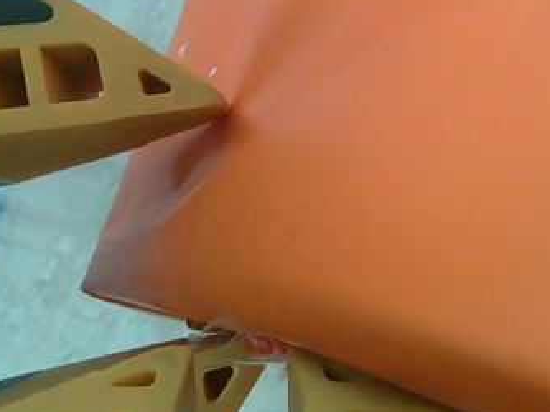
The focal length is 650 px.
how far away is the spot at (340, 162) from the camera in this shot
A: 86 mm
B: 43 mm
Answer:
A
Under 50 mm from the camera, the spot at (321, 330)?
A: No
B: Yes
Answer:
A
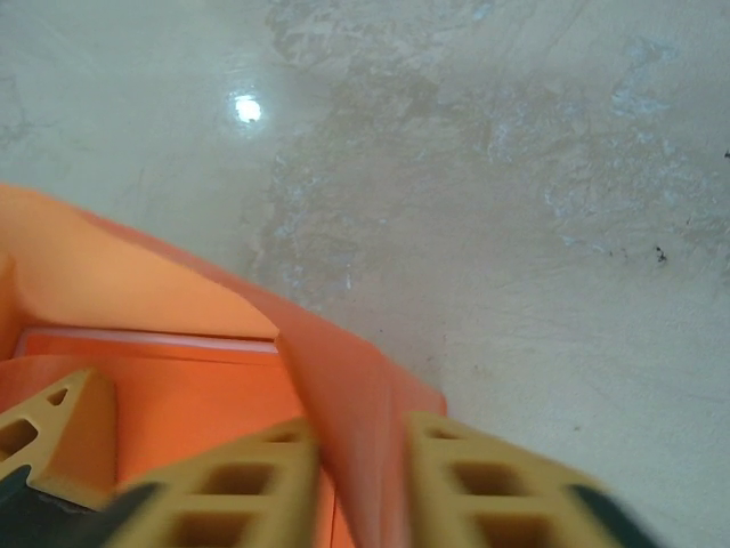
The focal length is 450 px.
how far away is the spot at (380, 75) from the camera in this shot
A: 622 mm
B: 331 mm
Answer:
B
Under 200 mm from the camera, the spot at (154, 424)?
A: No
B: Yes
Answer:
B
